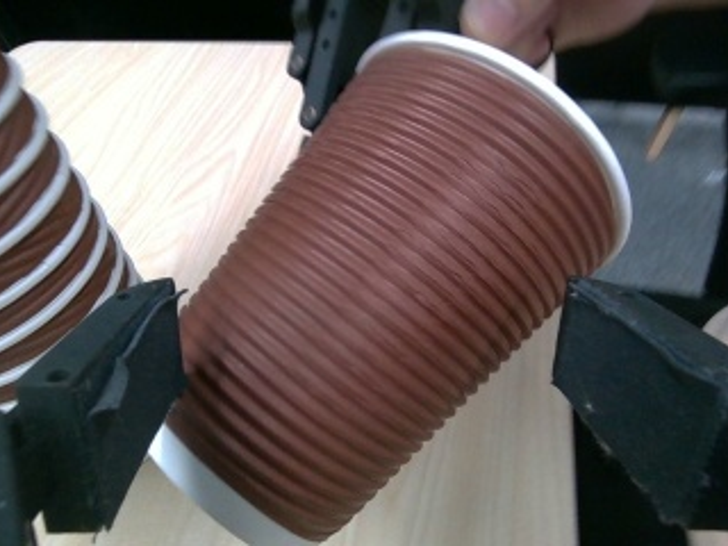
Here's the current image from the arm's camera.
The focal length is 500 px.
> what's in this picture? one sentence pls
A brown ribbed paper cup with a white rim is tilted between two dark gripper jaws above a light wood tabletop, with a stack of similar cups at the left.
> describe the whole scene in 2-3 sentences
A brown ribbed cup with a white rim and base sits tilted between two black gripper jaws, over a light wood-grain table. At the left edge is a stack of nested brown cups with white rims. Someone's fingers are visible at the top near the cup's rim, and the background is dark with a patch of grey floor.
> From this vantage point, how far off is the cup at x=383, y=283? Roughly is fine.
The estimated depth of the cup at x=383, y=283 from the camera is 11 cm.
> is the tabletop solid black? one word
No
